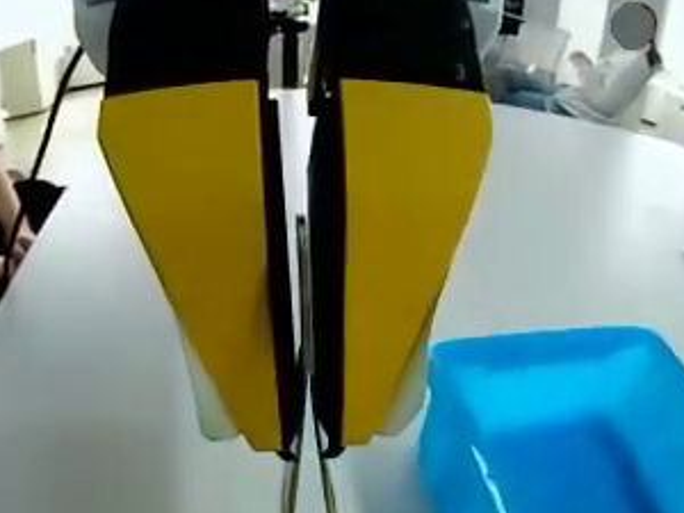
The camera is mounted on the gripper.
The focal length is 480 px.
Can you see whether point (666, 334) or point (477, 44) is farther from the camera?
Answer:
Point (666, 334)
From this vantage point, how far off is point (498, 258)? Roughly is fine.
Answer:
328 millimeters
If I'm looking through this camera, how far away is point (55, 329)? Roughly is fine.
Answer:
231 millimeters
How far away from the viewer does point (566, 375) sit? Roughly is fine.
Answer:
185 millimeters
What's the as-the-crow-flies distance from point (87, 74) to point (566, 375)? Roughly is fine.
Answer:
4588 millimeters
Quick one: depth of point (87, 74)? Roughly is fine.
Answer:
3716 millimeters
